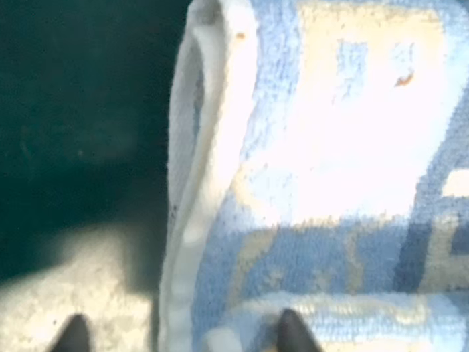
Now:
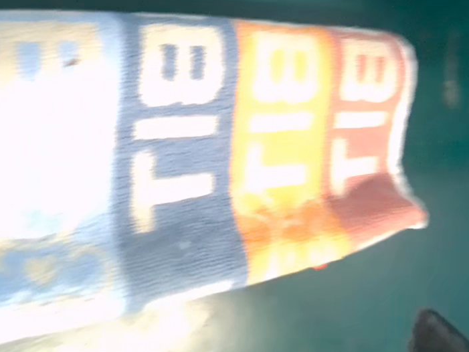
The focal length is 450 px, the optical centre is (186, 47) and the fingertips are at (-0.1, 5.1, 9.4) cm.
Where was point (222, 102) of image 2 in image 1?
out of view
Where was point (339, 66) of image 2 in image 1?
out of view
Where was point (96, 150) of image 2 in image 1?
[389, 209]
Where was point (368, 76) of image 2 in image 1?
out of view
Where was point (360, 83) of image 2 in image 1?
out of view
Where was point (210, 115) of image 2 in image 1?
out of view
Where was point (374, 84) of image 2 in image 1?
out of view
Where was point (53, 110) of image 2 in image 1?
[360, 153]
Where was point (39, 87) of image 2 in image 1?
[352, 117]
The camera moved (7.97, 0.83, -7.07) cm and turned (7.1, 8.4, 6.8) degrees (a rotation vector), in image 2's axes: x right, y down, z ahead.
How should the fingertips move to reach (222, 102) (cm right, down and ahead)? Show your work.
In image 1: out of view, so can't triangulate
Depth by eye ≈ 21.3 cm
Right of the camera ≈ 1.7 cm
Down from the camera ≈ 2.4 cm
From the fingertips = (right, down, depth) - fingertips = (1.7, 2.4, 21.3) - (-0.1, 5.1, 9.4) = (1.8, -2.7, 11.9) cm
Between the fingers? no
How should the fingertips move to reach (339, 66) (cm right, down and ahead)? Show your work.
In image 1: out of view, so can't triangulate
Depth by eye ≈ 24.2 cm
Right of the camera = (x - centre x) · depth / focal length = (339 - 186) · 24.2 / 450 = 8.2 cm
Down from the camera = (y - centre y) · depth / focal length = (66 - 47) · 24.2 / 450 = 1.0 cm
From the fingertips = (right, down, depth) - fingertips = (8.2, 1.0, 24.2) - (-0.1, 5.1, 9.4) = (8.3, -4.1, 14.8) cm
Between the fingers? no
